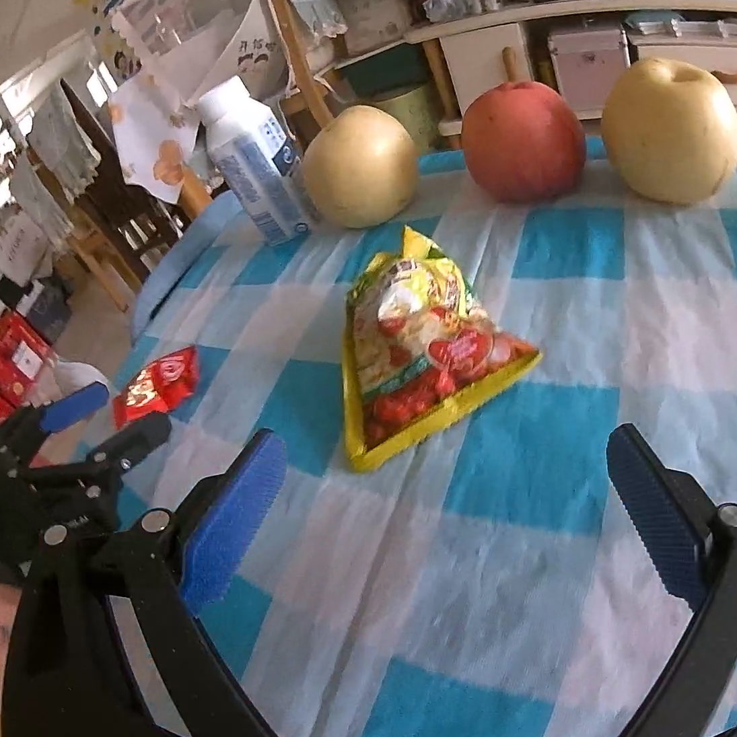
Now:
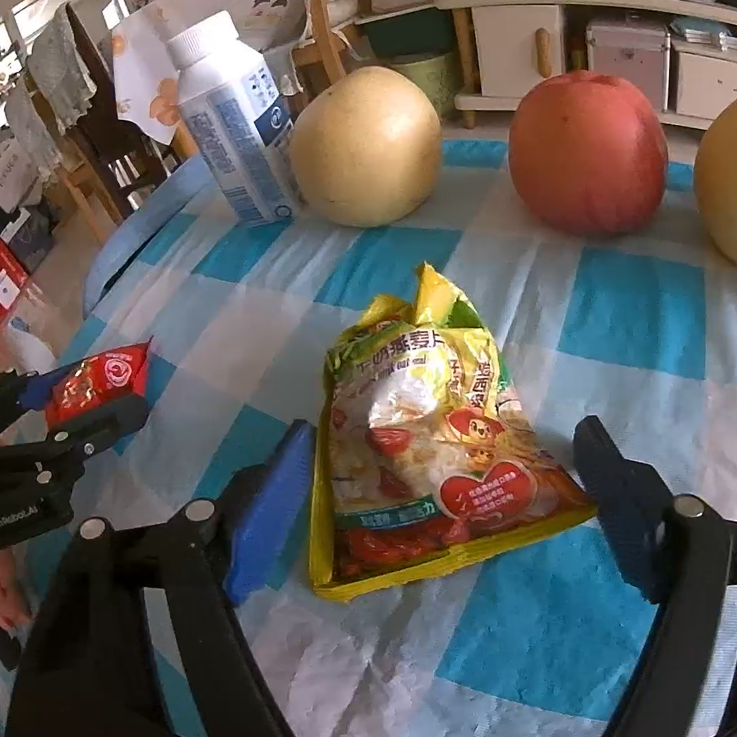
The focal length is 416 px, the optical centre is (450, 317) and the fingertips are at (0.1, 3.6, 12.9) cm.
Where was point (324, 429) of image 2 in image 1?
[349, 341]
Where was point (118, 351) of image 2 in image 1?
[171, 355]
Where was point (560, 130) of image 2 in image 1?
[490, 127]
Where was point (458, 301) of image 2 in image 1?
[432, 248]
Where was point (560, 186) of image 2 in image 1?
[500, 168]
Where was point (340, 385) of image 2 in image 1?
[358, 306]
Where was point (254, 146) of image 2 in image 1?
[274, 177]
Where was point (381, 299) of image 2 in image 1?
[380, 255]
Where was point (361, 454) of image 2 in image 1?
[376, 343]
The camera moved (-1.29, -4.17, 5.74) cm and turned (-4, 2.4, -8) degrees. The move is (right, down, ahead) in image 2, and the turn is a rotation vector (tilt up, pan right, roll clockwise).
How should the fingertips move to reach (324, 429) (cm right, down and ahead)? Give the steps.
In image 1: (349, 341)
Lens distortion: small
With the camera's turn undone = (349, 341) rotated by (4, -2.4, 8) degrees = (330, 296)
Parallax in y = 296 − 429 = -133 px
Pixels from centre = 296 − 317 = -21 px
Depth = (focal length × move down − pixels from centre × move ahead) / parallax = (416 × (-4.17) − (-21) × 5.74) / (-133) = (-1734.72 − (-120.54)) / (-133) = -1614.18 / (-133) = 12.1 cm
Right of the camera ≈ -3.9 cm
Down from the camera ≈ 3.4 cm
From the fingertips = (right, down, depth) − fingertips = (-3.9, 3.4, 12.1) − (0.1, 3.6, 12.9) = (-4.0, -0.2, -0.8) cm
Between the fingers? maybe
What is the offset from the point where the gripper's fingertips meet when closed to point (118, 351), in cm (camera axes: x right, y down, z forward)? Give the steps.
In image 1: (171, 355)
Lens distortion: too large to triangulate
Depth by eye ≈ 17.5 cm
Right of the camera ≈ -18.4 cm
Down from the camera ≈ 1.8 cm
From the fingertips = (right, down, depth) − fingertips = (-18.4, 1.8, 17.5) − (0.1, 3.6, 12.9) = (-18.5, -1.8, 4.6) cm
Between the fingers? no
